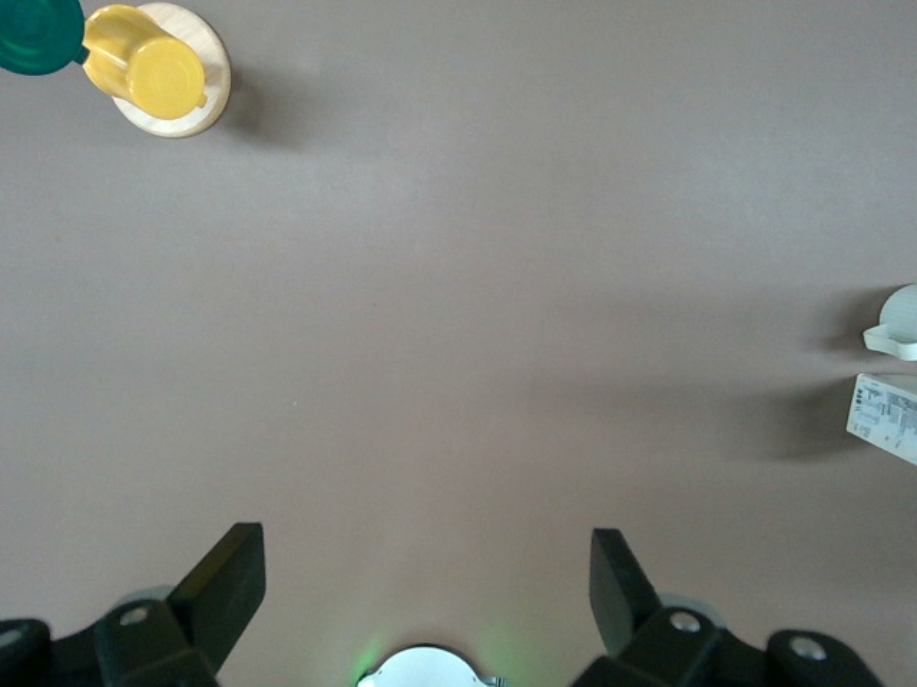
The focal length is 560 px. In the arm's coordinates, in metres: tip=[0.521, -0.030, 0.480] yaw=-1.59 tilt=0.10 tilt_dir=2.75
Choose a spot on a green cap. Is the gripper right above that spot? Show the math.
Green cap: at (39, 29)
Spot straight below the gripper: (469, 328)
Gap right in the image ≈ -0.253 m
Gap up in the image ≈ 0.228 m
Image right, in the arm's axes = (cos(yaw), sin(yaw)) = (cos(-1.59), sin(-1.59)) = (-0.019, -1.000)
Image up, in the arm's axes = (-sin(yaw), cos(yaw)) = (1.000, -0.019)
Move = gap right * image right + gap up * image up = -0.253 * (-0.019, -1.000) + 0.228 * (1.000, -0.019) = (0.233, 0.249) m
New position = tip + move = (0.521, -0.030) + (0.233, 0.249) = (0.754, 0.219) m
Distance to move = sqrt(0.233^2 + 0.249^2) = 0.341 m
Lined up (within 0.02 m)? 0.341 >= 0.02, so no
